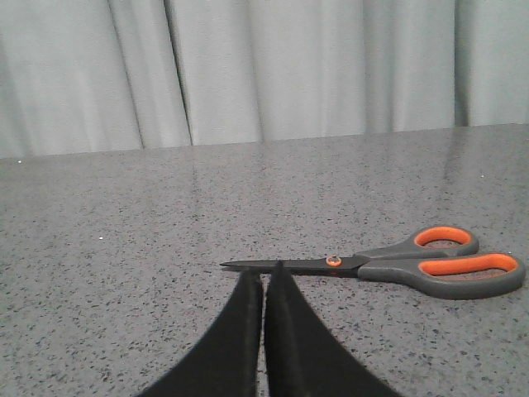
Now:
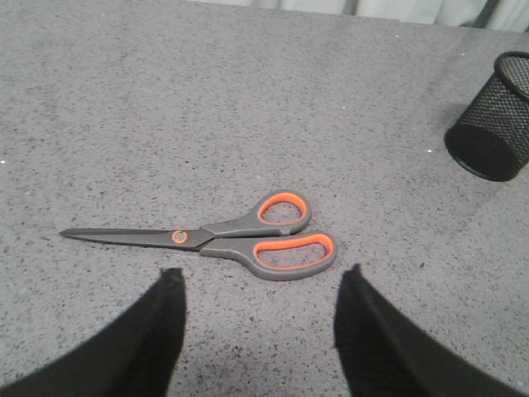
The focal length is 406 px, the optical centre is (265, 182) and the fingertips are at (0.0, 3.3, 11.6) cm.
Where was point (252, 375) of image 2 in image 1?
[454, 382]
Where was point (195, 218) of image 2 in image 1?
[346, 254]
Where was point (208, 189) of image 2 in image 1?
[355, 235]
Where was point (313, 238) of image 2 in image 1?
[490, 259]
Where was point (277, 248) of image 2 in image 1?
[446, 272]
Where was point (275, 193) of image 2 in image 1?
[430, 228]
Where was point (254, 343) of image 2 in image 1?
[447, 353]
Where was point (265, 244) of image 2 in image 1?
[431, 264]
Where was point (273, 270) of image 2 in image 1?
[449, 281]
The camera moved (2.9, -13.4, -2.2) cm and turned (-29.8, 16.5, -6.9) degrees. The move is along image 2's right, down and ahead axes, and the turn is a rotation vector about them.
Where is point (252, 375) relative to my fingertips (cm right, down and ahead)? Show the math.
Same point in image 1: (454, 382)
Lens distortion: small
Without the rotation = (454, 382) rotated by (29.8, -16.5, 6.9) degrees = (303, 161)
Shift in y = 161 - 375 = -214 px
Pixels from centre = 161 - 182 = -21 px
Depth = (focal length × move down - pixels from centre × move ahead) / shift = (406 × (-13.4) - (-21) × (-2.2)) / (-214) = (-5440.4 - 46.2) / (-214) = -5486.6 / (-214) = 25.6 cm
Right of the camera = (x - centre x) × depth / focal length = (252 - 265) × 25.6 / 406 = -0.8 cm
Down from the camera = (y - centre y) × depth / focal length = (375 - 182) × 25.6 / 406 = 12.2 cm
Offset = (right, down, depth) - fingertips = (-0.8, 12.2, 25.6) - (0.0, 3.3, 11.6) = (-0.8, 8.9, 14.0) cm
Between the fingers? no
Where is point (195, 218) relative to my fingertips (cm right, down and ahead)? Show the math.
Same point in image 1: (346, 254)
Lens distortion: small
Without the rotation = (346, 254) rotated by (29.8, -16.5, 6.9) degrees = (230, 38)
Shift in y = 38 - 218 = -180 px
Pixels from centre = 38 - 182 = -144 px
Depth = (focal length × move down - pixels from centre × move ahead) / shift = (406 × (-13.4) - (-144) × (-2.2)) / (-180) = (-5440.4 - 316.8) / (-180) = -5757.2 / (-180) = 32.0 cm
Right of the camera = (x - centre x) × depth / focal length = (195 - 265) × 32.0 / 406 = -5.5 cm
Down from the camera = (y - centre y) × depth / focal length = (218 - 182) × 32.0 / 406 = 2.8 cm
Offset = (right, down, depth) - fingertips = (-5.5, 2.8, 32.0) - (0.0, 3.3, 11.6) = (-5.5, -0.5, 20.4) cm
Between the fingers? no
